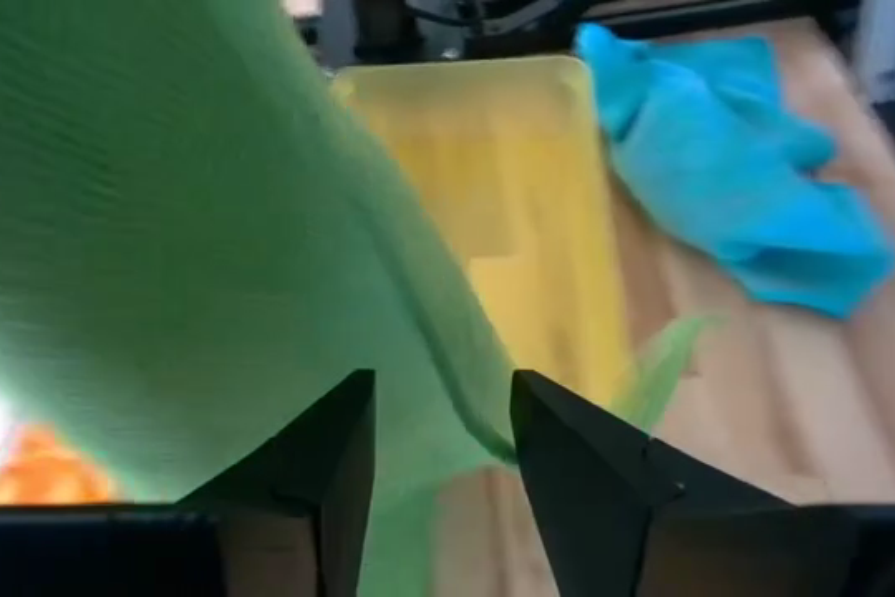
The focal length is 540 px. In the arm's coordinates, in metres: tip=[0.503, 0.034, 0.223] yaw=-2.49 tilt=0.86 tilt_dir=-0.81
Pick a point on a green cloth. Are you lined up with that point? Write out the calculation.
Green cloth: at (158, 249)
Spot straight below the gripper: (472, 529)
Offset right in the image ≈ -0.062 m
Offset up in the image ≈ 0.031 m
Image right, in the arm's axes = (cos(yaw), sin(yaw)) = (cos(-2.49), sin(-2.49)) = (-0.795, -0.606)
Image up, in the arm's axes = (-sin(yaw), cos(yaw)) = (0.606, -0.795)
Move = offset right · image right + offset up · image up = -0.062 · (-0.795, -0.606) + 0.031 · (0.606, -0.795) = (0.068, 0.013) m
New position = tip + move = (0.503, 0.034) + (0.068, 0.013) = (0.571, 0.047) m
Distance to move = √(0.068² + 0.013²) = 0.069 m
Lined up (within 0.02 m)? 0.069 ≥ 0.02, so no
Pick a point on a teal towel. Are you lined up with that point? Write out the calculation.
Teal towel: at (718, 155)
Spot straight below the gripper: (472, 529)
Offset right in the image ≈ 0.173 m
Offset up in the image ≈ 0.213 m
Image right, in the arm's axes = (cos(yaw), sin(yaw)) = (cos(-2.49), sin(-2.49)) = (-0.795, -0.606)
Image up, in the arm's axes = (-sin(yaw), cos(yaw)) = (0.606, -0.795)
Move = offset right · image right + offset up · image up = 0.173 · (-0.795, -0.606) + 0.213 · (0.606, -0.795) = (-0.008, -0.274) m
New position = tip + move = (0.503, 0.034) + (-0.008, -0.274) = (0.495, -0.240) m
Distance to move = √((-0.008)² + (-0.274)²) = 0.274 m
Lined up (within 0.02 m)? 0.274 ≥ 0.02, so no
